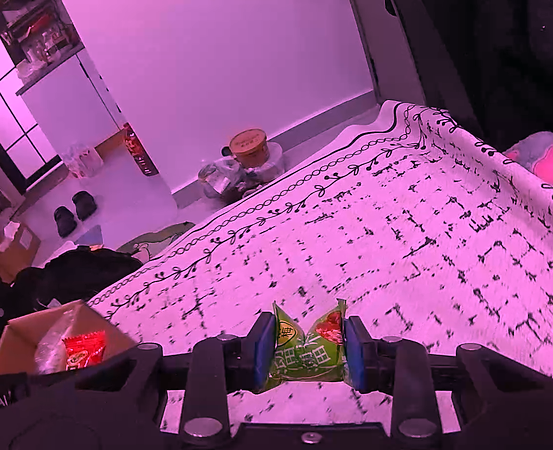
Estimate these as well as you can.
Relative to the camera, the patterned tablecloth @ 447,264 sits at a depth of 0.265 meters.
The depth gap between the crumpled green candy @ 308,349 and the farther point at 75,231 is 1.527 meters.
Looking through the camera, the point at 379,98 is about 1.394 meters away.
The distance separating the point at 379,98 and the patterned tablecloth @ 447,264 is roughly 1.285 meters.
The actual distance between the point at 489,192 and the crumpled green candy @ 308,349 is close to 0.244 meters.
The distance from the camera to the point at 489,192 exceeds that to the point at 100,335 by 0.106 meters.
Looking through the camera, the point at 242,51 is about 1.181 meters away.
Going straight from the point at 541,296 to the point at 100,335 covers 0.282 meters.
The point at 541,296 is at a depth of 0.204 meters.
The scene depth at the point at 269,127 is 1.377 meters.
